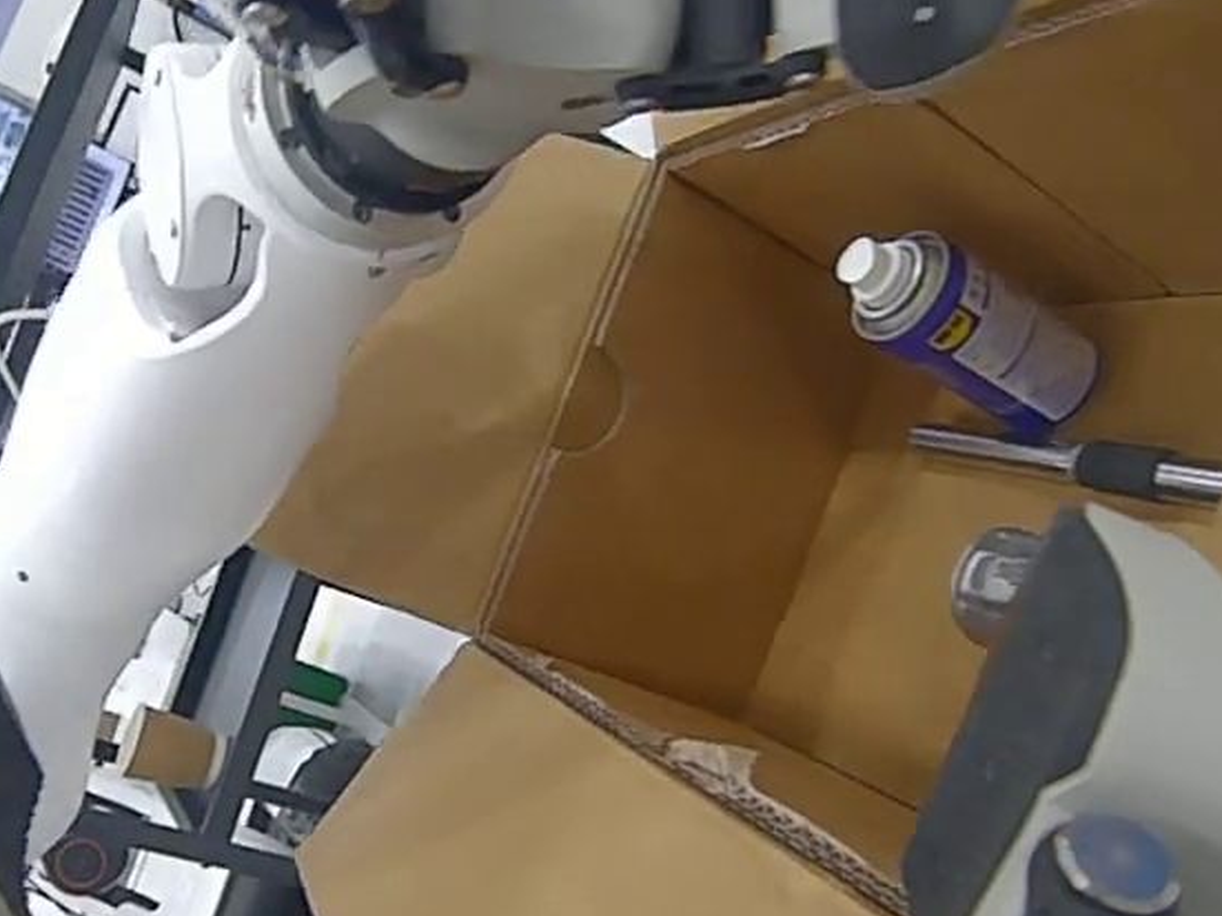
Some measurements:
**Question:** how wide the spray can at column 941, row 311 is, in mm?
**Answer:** 43 mm

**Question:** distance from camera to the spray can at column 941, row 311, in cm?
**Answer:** 38.3 cm

